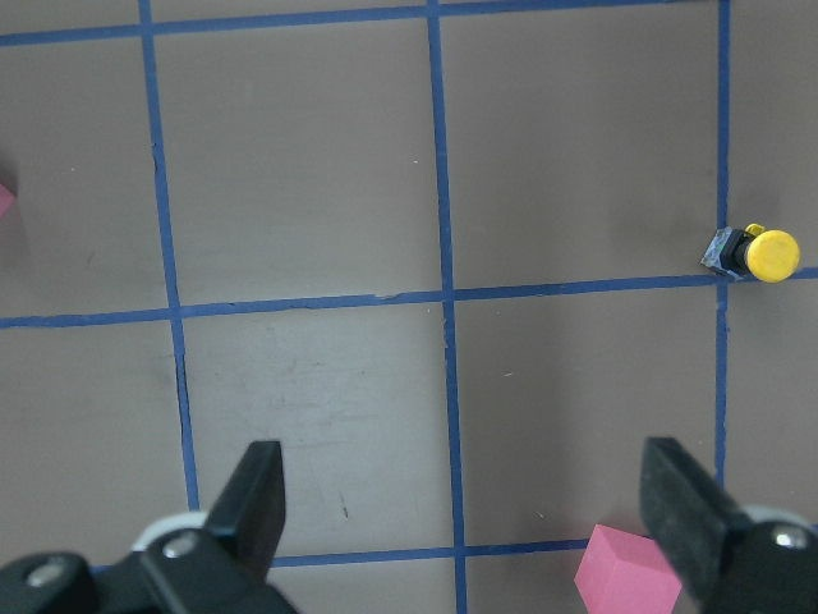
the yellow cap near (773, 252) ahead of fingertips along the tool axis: 29.7 centimeters.
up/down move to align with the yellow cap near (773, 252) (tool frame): Up 1.8 centimeters.
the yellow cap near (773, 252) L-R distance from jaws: Right 24.4 centimeters.
